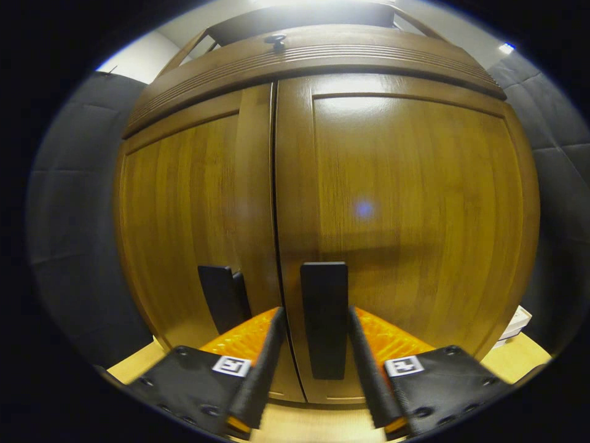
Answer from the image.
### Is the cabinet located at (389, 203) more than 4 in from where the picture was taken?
Yep.

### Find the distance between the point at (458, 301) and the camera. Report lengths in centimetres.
11.6 cm from the camera.

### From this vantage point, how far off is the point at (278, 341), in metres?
Its depth is about 0.101 m.

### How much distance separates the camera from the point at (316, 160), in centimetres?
Approximately 13.6 cm.

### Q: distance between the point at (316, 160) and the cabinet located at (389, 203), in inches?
About 2.5 in.

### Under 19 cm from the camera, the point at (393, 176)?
Yep.

